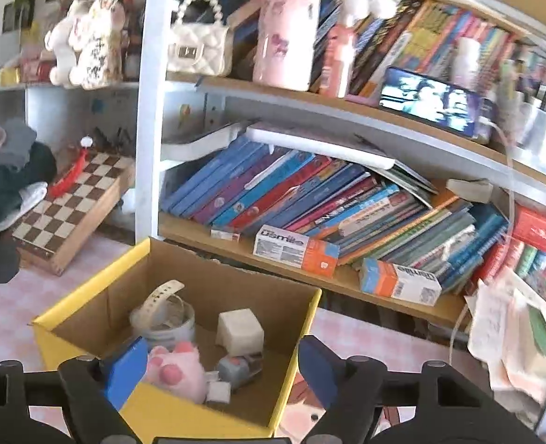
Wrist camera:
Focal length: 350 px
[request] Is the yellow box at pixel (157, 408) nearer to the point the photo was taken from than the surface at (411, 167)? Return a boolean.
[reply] True
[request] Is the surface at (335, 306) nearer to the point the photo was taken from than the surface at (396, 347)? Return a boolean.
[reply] False
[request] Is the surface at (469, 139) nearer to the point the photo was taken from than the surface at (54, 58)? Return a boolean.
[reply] True
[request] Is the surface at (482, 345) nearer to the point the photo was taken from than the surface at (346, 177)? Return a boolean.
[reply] True
